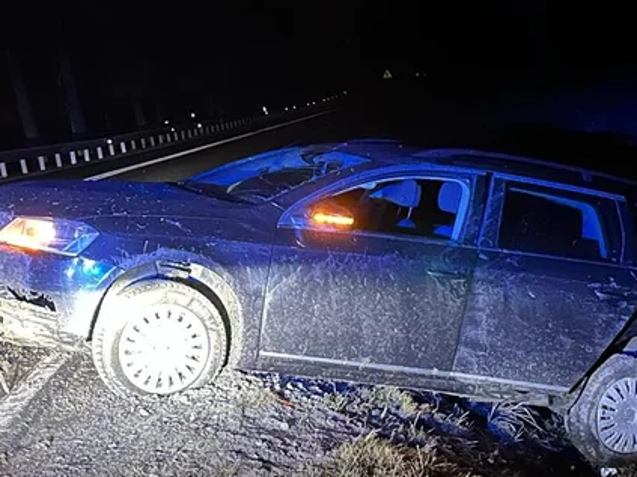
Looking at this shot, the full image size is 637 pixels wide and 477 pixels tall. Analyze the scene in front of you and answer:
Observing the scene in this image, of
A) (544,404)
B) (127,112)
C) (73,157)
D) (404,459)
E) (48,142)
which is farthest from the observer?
(127,112)

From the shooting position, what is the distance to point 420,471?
4639 mm

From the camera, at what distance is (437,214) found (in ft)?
19.0

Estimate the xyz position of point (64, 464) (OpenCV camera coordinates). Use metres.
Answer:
(-1.33, 1.18, 4.46)

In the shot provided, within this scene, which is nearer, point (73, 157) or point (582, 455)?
point (582, 455)

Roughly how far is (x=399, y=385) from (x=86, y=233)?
2.08m

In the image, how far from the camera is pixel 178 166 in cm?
2321

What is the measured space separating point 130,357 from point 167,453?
0.73 m

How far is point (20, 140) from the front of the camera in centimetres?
4727

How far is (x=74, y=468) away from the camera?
441 cm

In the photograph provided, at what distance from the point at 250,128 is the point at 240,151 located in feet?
67.2

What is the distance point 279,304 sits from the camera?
201 inches

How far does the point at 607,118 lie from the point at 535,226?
13175 millimetres

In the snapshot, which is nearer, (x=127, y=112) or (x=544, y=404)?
(x=544, y=404)

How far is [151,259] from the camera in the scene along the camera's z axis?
5015 millimetres

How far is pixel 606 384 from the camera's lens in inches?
219

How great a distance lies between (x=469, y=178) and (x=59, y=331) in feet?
8.52

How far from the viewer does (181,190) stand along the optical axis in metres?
6.35

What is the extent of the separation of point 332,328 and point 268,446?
79 cm

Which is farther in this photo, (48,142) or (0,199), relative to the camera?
(48,142)

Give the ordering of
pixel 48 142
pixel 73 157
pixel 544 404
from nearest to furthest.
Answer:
1. pixel 544 404
2. pixel 73 157
3. pixel 48 142

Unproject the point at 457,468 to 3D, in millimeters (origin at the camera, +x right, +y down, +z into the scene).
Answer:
(788, 1322, 4933)

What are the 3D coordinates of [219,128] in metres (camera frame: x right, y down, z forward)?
(-5.99, -6.48, 52.98)
